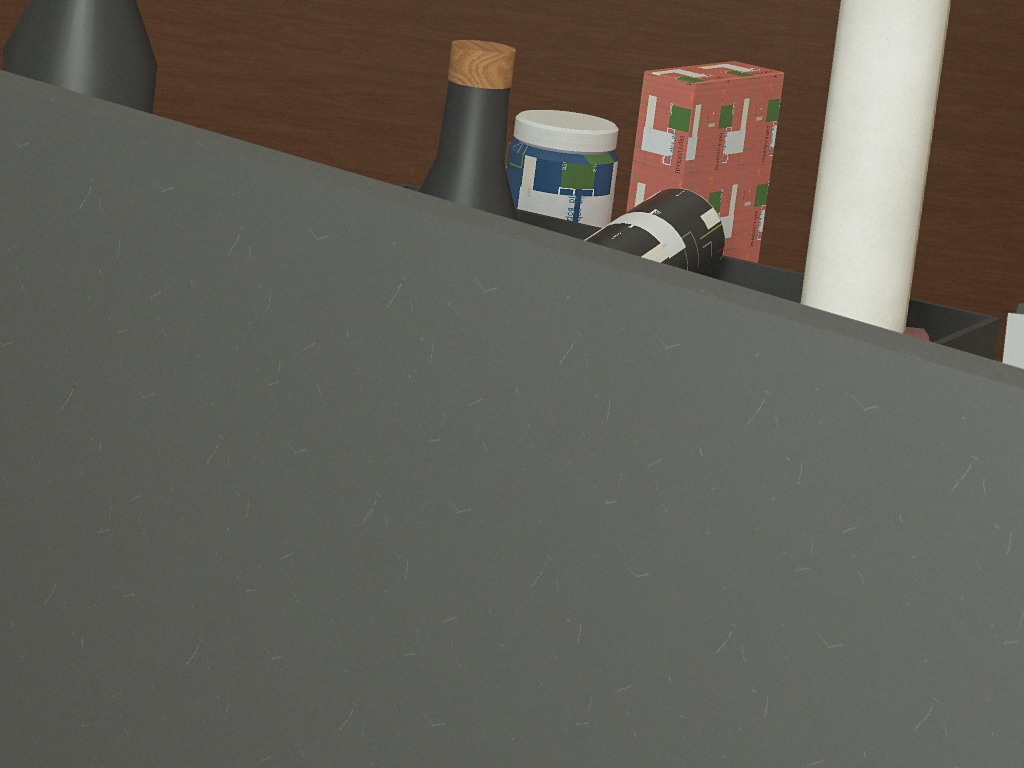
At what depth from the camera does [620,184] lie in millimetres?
4728

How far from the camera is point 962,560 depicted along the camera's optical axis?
3.045 ft

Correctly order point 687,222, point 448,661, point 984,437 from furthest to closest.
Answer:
1. point 687,222
2. point 448,661
3. point 984,437

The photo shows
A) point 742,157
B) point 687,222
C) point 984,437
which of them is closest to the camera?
point 984,437

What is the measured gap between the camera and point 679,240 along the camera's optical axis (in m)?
1.84

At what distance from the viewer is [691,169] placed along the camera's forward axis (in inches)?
77.71

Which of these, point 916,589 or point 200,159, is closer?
point 916,589

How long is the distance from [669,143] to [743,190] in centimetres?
7.6

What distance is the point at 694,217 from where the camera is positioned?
1862mm

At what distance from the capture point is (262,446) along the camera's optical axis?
1096 millimetres

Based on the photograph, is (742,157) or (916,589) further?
(742,157)

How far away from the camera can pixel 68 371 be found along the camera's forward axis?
3.775 ft

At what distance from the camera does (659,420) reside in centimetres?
99.0

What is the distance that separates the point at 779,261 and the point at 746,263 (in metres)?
2.81

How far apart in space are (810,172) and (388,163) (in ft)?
1.91

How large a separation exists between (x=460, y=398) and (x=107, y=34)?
0.67m

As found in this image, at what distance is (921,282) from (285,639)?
12.138ft

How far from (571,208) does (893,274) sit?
59.6 centimetres

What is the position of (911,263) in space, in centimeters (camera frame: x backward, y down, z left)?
(-150.3, -5.3, -17.5)

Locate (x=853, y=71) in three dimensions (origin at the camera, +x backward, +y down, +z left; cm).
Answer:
(-148.0, -13.5, -14.7)

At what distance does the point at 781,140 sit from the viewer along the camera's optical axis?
469.9cm

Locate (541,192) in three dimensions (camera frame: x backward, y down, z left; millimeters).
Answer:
(-2072, -116, -18)
